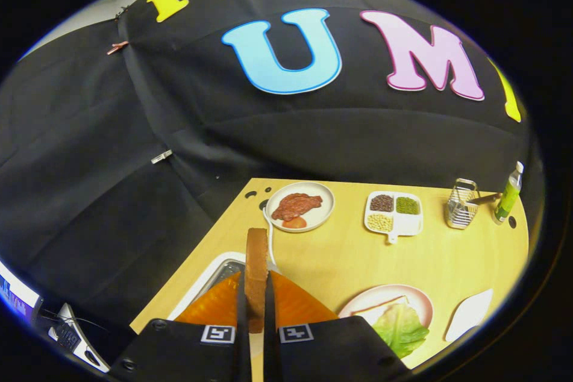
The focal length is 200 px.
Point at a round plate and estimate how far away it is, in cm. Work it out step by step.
Location: (313, 188)
Edges: (265, 212), (334, 202)
Apparent size = √((334 − 265)² + (212 − 202)²) = 70 px
Real size ≈ 21.4 cm
Depth = focal length × real size ÷ apparent size = 200 × 21.4 ÷ 70 = 61.1 cm
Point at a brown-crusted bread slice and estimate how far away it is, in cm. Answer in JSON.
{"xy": [256, 272], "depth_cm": 12.0}
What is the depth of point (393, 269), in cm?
33.2
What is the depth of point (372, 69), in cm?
35.8
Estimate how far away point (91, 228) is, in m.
0.553
